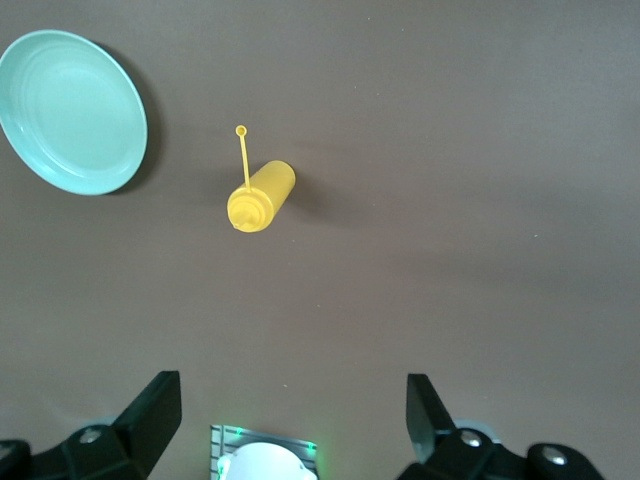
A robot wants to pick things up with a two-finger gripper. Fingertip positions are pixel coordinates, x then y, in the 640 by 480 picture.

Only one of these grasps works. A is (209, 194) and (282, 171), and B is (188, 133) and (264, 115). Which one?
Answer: A

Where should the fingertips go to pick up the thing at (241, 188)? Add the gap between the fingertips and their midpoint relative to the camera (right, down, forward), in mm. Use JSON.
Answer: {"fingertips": [[228, 190], [280, 218]], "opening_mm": 61, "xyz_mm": [-70, -38, 400]}

